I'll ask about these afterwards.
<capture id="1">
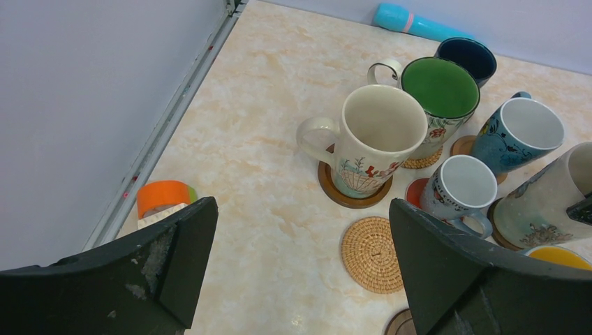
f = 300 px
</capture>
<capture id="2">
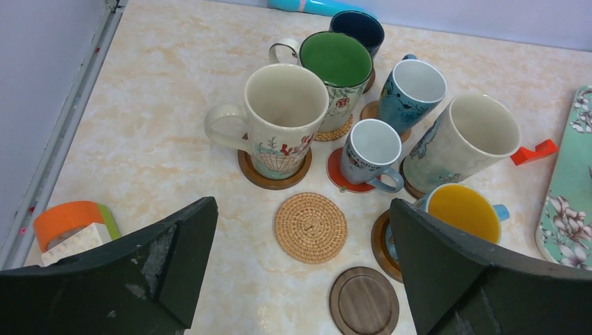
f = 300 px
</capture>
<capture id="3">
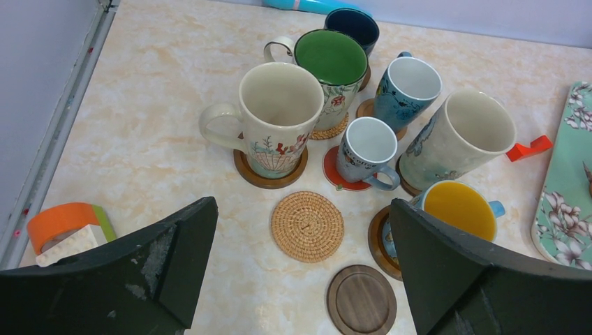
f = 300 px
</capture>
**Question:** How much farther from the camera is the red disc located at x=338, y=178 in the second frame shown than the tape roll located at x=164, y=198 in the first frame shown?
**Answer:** 9.2 cm

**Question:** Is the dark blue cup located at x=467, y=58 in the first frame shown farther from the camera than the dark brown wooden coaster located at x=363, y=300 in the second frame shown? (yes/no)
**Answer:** yes

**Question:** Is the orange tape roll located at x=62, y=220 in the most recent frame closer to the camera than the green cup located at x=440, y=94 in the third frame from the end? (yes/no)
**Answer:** yes

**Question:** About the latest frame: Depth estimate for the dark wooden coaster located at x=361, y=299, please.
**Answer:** 37.5 cm

